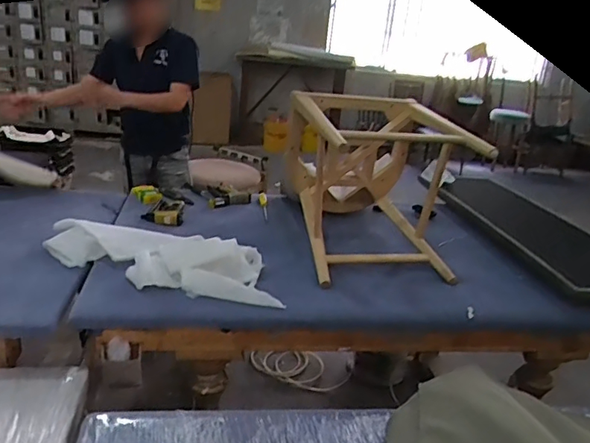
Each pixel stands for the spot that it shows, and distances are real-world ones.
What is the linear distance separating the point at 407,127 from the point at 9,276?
135.5 cm

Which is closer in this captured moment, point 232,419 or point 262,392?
point 232,419

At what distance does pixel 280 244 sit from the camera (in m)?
1.771

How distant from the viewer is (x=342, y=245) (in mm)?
1955

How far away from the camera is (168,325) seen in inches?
52.71

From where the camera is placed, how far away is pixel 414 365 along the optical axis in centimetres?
237.1

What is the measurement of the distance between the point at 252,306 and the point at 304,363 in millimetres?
1070

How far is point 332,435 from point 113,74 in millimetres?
1790

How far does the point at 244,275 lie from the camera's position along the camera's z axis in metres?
1.496

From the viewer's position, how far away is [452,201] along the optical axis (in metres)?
2.180

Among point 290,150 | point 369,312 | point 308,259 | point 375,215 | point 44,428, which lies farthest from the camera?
point 375,215

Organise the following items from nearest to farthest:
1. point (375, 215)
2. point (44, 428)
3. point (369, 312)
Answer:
point (44, 428) → point (369, 312) → point (375, 215)

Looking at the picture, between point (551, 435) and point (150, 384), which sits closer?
point (551, 435)

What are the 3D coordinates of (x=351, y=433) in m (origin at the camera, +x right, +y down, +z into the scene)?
(0.124, 0.468, 1.143)

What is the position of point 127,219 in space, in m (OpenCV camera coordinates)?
(-0.581, -0.006, 1.799)

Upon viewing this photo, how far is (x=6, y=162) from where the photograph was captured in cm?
190.9

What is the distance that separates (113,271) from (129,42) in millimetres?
1228

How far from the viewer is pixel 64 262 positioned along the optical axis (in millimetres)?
1476

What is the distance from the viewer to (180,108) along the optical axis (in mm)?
2166

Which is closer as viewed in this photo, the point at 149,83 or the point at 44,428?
the point at 44,428

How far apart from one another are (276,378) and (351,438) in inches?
48.57

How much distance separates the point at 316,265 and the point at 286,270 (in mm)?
96

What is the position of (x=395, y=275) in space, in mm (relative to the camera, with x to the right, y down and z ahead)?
(315, 169, 1616)
